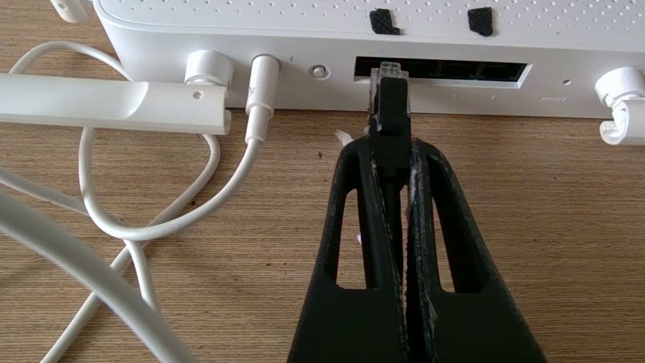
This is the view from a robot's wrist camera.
From the lens, the wood-grain bench at <602, 250> is about 135 millimeters away.
The estimated distance from the spot at <558, 355> to the wood-grain bench at <602, 250> is 38 millimeters.
The picture puts the spot at <197, 22> at a depth of 134 millimeters.
